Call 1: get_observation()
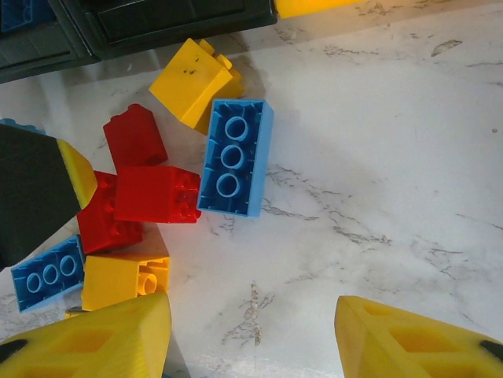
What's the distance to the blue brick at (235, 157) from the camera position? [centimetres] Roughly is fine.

18 cm

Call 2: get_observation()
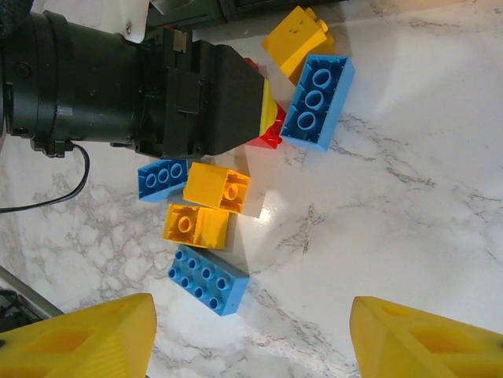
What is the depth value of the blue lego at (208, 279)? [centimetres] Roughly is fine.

23 cm

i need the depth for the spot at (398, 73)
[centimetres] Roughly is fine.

21 cm

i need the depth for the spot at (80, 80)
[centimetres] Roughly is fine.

14 cm

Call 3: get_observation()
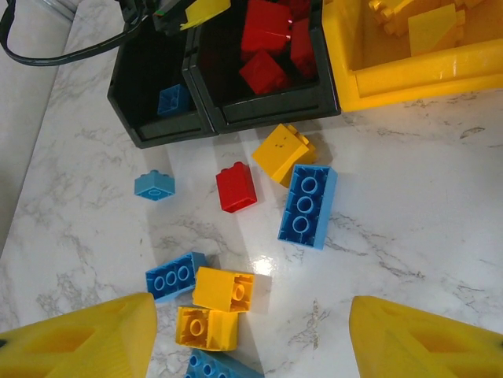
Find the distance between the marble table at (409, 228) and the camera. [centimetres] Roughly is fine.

22 cm

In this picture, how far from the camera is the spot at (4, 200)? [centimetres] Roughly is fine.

61 cm

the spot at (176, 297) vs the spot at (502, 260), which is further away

the spot at (176, 297)

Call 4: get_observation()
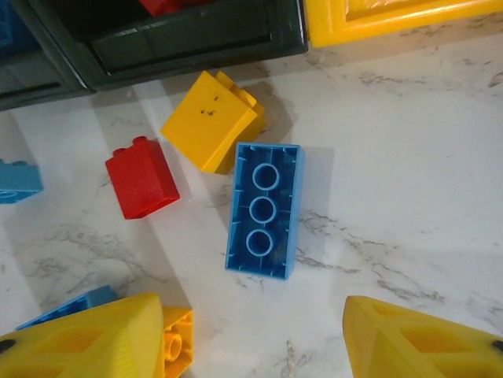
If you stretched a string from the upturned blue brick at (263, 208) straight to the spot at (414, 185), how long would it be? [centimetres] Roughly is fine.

7 cm

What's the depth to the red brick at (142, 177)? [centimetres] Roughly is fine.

18 cm

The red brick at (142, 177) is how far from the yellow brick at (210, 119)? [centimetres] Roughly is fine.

6 cm

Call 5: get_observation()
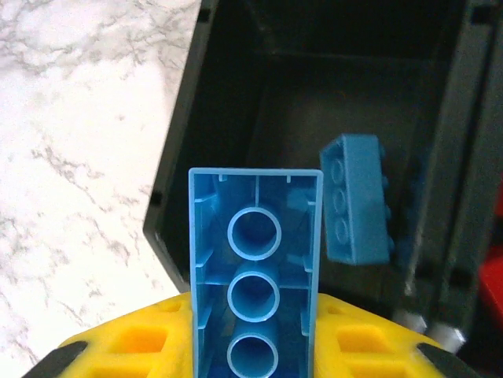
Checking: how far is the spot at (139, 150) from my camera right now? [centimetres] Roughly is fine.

25 cm

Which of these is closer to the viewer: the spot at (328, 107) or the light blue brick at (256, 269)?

the light blue brick at (256, 269)

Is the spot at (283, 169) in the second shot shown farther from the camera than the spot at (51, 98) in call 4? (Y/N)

Y

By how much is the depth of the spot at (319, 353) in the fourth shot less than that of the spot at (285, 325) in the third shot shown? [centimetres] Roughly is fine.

9 cm

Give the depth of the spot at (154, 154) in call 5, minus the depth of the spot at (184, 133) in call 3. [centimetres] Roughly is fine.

-8 cm

